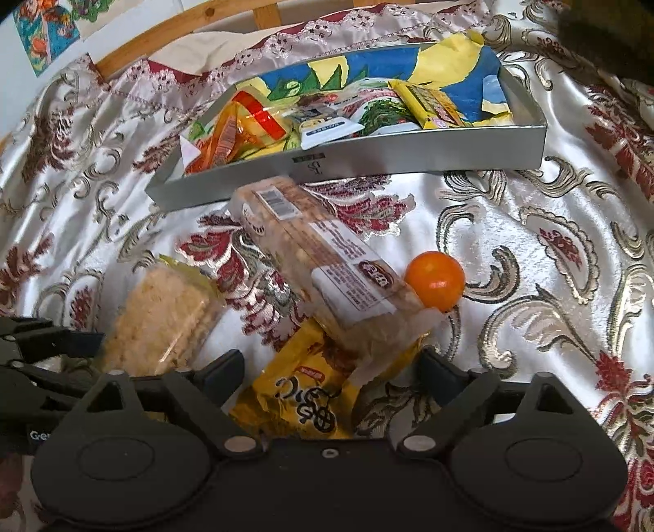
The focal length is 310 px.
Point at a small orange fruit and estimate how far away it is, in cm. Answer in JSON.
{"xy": [437, 278], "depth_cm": 14.9}
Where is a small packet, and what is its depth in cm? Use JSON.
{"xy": [432, 108], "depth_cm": 19.4}
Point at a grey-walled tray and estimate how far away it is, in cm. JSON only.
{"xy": [516, 146], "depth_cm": 16.0}
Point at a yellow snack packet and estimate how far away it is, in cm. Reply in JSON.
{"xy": [305, 396], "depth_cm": 13.6}
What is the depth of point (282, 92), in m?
0.363
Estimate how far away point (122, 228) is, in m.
0.268
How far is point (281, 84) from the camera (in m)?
0.366
